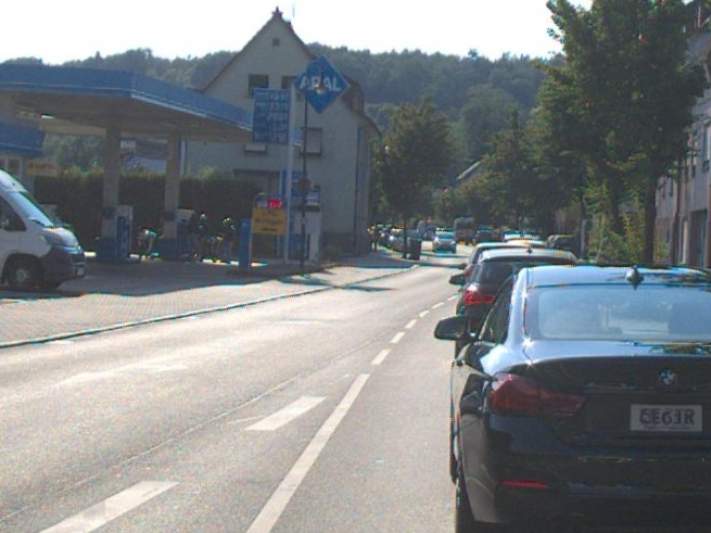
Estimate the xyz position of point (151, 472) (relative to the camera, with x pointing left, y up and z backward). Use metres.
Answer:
(1.31, -1.27, -11.49)

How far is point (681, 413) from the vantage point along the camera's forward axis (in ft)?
24.4

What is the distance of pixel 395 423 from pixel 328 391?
10.4ft

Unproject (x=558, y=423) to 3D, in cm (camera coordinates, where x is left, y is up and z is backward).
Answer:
(-87, -64, -748)

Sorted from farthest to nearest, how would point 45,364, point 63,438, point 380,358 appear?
1. point 380,358
2. point 45,364
3. point 63,438

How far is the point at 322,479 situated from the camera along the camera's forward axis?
441 inches

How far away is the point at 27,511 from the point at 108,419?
5.00m

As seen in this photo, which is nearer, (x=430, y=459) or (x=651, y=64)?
(x=430, y=459)

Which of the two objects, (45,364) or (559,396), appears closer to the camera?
(559,396)

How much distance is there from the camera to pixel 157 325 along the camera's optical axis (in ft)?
96.5

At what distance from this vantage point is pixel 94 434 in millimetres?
13656

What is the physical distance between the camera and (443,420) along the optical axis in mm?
15063

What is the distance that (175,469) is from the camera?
1173 cm

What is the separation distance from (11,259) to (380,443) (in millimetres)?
25475

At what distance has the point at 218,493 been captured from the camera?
10633 mm

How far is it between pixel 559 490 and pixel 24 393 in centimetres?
1032

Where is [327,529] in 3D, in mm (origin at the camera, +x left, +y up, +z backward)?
(147, -1318, -9310)

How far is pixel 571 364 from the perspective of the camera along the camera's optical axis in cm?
745

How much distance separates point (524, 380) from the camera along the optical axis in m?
7.66

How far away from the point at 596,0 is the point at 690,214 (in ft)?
73.0

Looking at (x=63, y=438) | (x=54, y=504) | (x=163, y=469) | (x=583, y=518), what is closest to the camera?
(x=583, y=518)

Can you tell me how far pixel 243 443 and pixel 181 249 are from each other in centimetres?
5618

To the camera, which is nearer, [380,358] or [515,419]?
[515,419]
